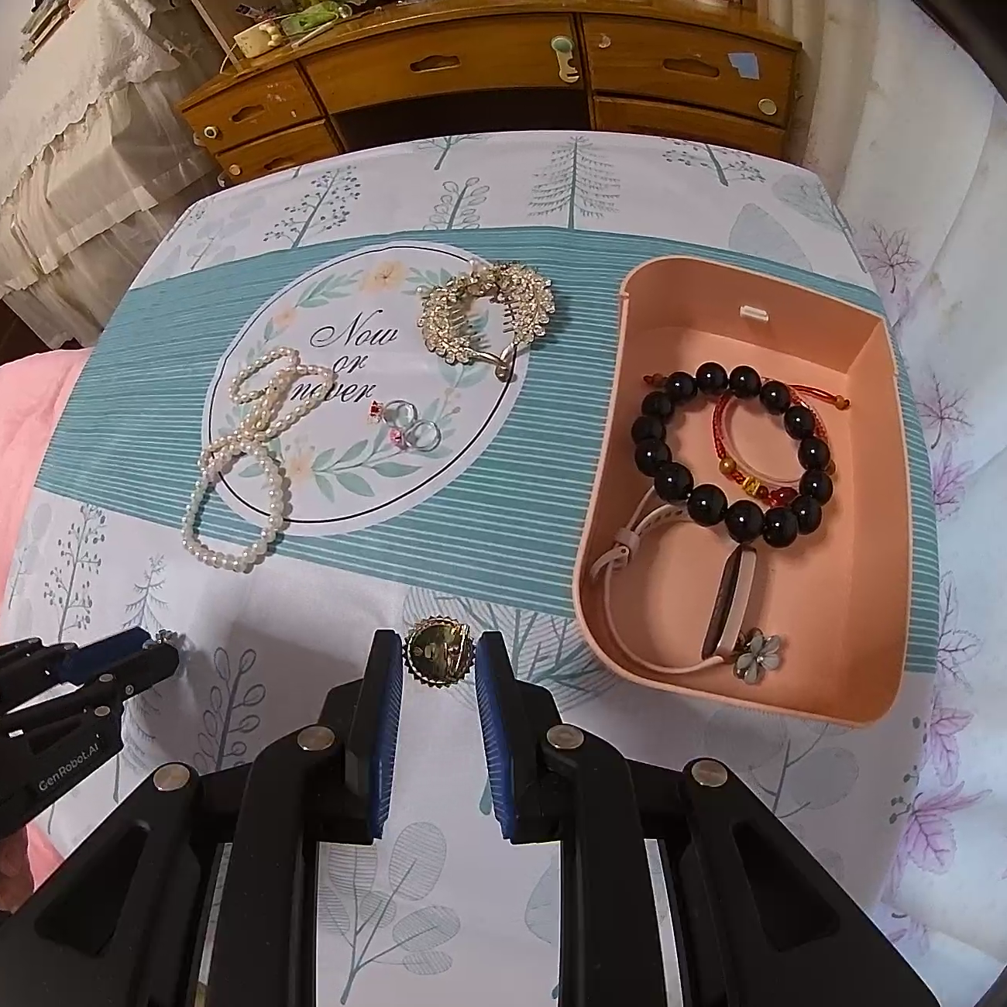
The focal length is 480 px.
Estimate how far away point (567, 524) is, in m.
0.193
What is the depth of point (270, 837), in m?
0.054
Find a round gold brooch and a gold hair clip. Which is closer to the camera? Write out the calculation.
Round gold brooch: at (438, 644), depth ≈ 12.6 cm
Gold hair clip: at (511, 284), depth ≈ 22.4 cm
Compare the depths: 12.6 < 22.4
Answer: round gold brooch
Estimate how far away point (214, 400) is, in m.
0.279
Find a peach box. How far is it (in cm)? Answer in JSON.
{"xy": [833, 592], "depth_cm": 14.8}
